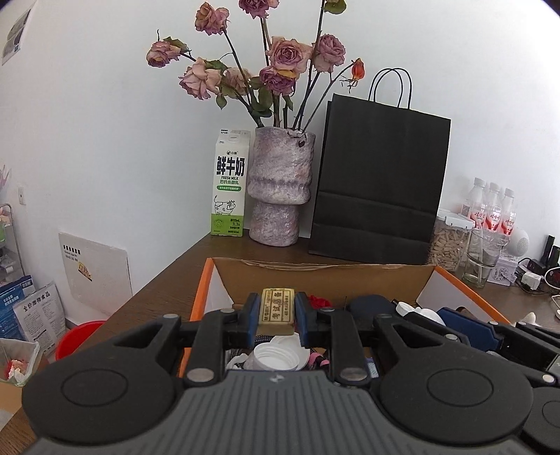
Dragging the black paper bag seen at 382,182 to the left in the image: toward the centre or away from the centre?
toward the centre
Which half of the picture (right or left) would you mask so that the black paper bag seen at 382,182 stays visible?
left
